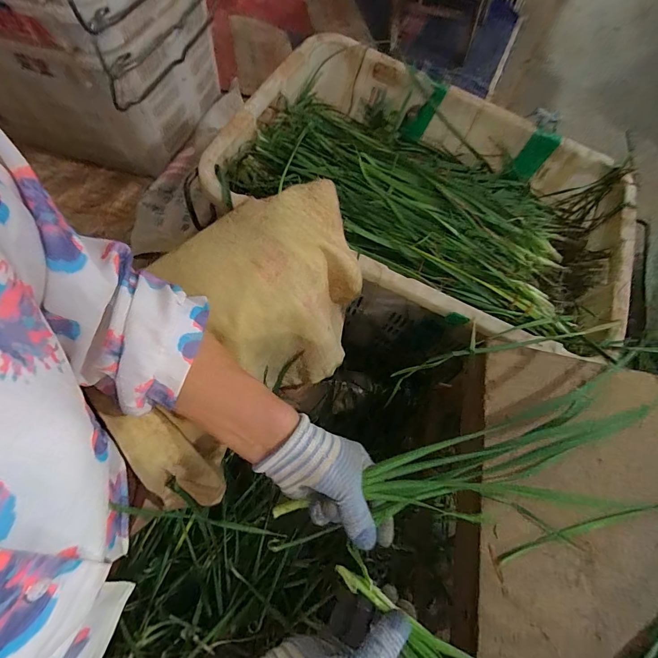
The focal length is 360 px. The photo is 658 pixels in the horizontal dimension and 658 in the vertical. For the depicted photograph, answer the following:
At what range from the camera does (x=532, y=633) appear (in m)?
0.324

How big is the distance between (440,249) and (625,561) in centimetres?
43.7

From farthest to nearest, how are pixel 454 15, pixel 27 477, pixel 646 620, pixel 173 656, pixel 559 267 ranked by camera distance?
pixel 454 15 > pixel 559 267 > pixel 173 656 > pixel 646 620 > pixel 27 477

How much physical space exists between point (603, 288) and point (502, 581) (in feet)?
1.673

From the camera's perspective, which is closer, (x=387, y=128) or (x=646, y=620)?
(x=646, y=620)

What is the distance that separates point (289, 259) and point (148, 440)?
0.228 m

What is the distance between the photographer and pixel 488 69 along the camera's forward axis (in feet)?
5.138

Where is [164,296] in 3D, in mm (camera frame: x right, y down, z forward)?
(-145, -29, 316)

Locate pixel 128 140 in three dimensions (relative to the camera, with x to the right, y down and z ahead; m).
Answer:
(-0.518, -0.486, 0.927)

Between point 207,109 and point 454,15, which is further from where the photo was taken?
point 454,15

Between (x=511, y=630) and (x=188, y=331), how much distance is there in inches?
15.56

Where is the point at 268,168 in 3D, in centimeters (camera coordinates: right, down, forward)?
(-9.6, -25.4, 56.9)

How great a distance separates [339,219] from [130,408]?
0.977 feet

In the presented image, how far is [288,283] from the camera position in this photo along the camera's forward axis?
375 mm

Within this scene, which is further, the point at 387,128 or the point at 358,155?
the point at 387,128

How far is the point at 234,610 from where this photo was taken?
1.612 ft

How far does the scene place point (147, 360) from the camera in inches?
11.68

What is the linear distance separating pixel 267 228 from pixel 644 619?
51.1cm

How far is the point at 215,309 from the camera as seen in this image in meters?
0.360

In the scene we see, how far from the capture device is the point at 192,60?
0.971 meters

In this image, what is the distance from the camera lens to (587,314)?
1.940 ft

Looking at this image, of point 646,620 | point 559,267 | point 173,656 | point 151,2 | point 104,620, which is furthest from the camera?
point 151,2

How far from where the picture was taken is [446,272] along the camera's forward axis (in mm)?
562
